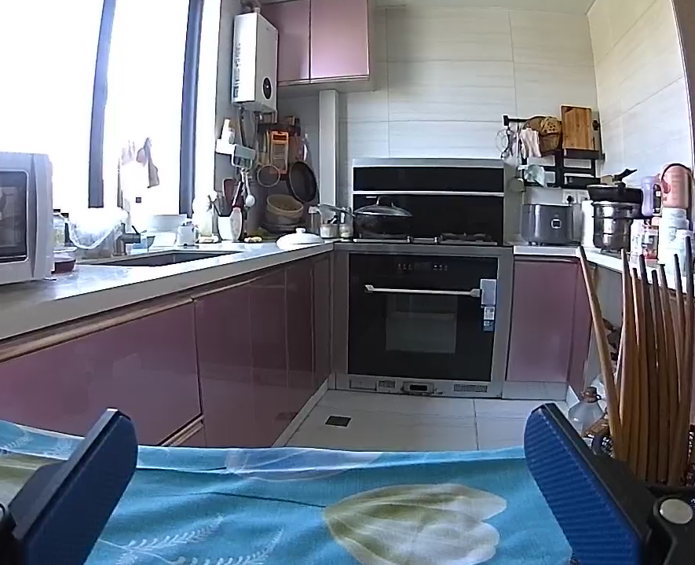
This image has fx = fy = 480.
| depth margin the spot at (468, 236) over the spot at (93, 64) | 1.1 m |
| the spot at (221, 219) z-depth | 2.4 m |
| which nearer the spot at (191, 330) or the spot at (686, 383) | The spot at (686, 383) |
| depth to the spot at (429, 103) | 2.8 m |
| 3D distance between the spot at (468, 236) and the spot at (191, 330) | 1.9 m |
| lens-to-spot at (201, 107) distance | 2.3 m |
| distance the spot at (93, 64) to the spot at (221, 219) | 1.0 m |
